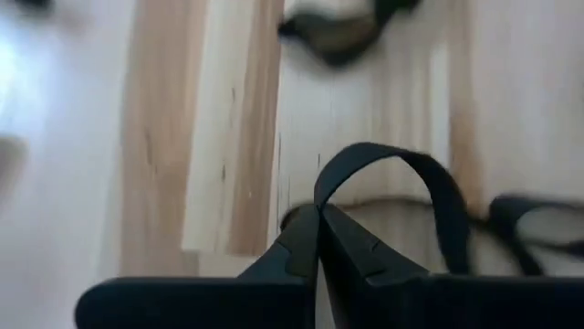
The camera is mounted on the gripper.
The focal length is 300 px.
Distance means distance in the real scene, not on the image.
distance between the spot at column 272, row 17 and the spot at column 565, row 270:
18.6cm.
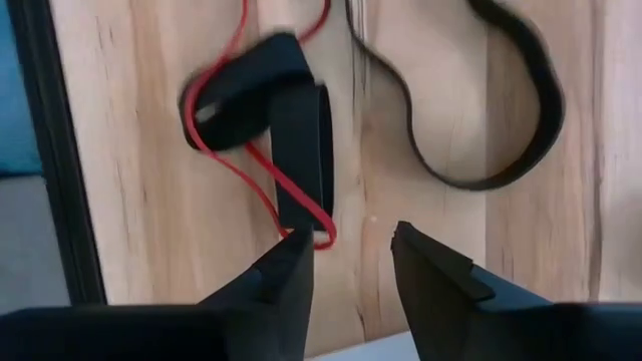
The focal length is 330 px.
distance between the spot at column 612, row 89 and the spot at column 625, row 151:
2.4cm.
